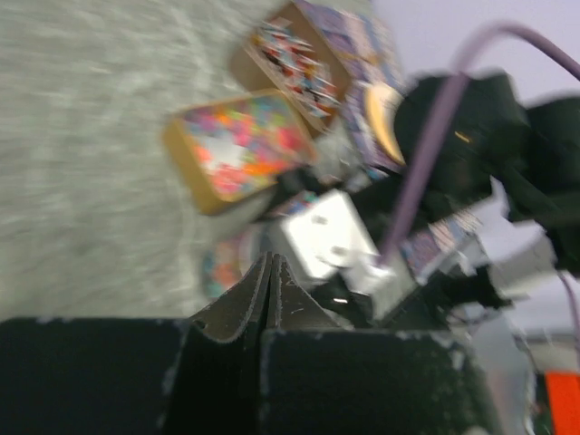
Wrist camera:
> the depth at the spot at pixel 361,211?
27.5 centimetres
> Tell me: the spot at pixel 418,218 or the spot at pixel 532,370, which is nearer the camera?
the spot at pixel 418,218
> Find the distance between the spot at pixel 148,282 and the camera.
35.4 centimetres
